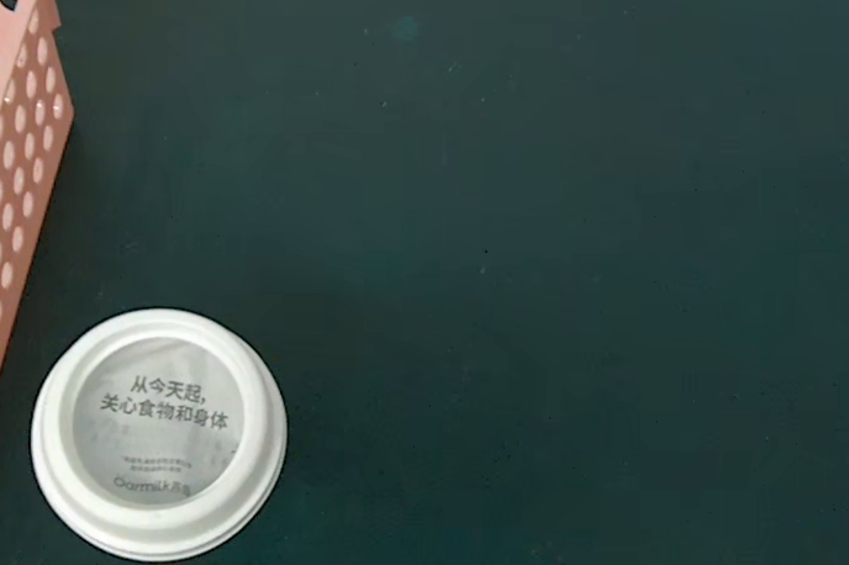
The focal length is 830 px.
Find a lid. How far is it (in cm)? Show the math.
Location: (162, 428)
Edges: (85, 538), (231, 333)
Apparent size = √((231 - 85)² + (538 - 333)²) = 252 px
Physical size ≈ 7.1 cm
Distance = focal length · physical size / apparent size = 830 · 7.1 / 252 = 23.4 cm
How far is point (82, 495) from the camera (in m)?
0.233
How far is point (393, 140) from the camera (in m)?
0.390
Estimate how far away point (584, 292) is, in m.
0.375
